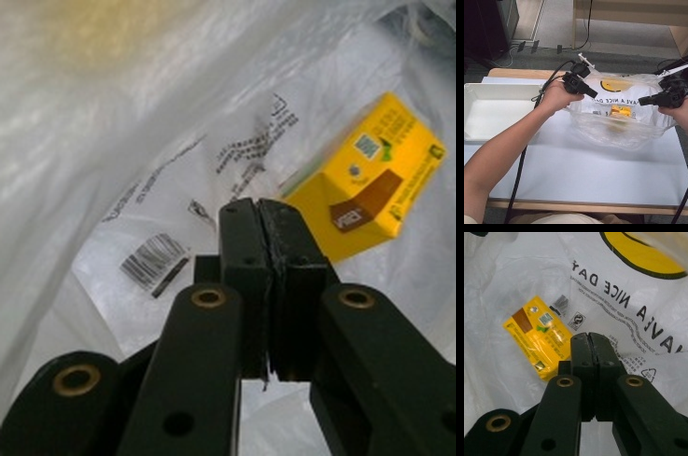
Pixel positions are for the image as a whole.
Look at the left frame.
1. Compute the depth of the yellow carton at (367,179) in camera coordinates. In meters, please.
0.17m
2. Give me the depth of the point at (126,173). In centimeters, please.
24cm
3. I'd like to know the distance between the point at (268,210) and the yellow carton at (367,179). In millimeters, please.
77mm
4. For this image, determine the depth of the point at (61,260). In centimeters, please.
22cm
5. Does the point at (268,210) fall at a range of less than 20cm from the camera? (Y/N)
Y
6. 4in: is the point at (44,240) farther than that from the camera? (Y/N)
Y
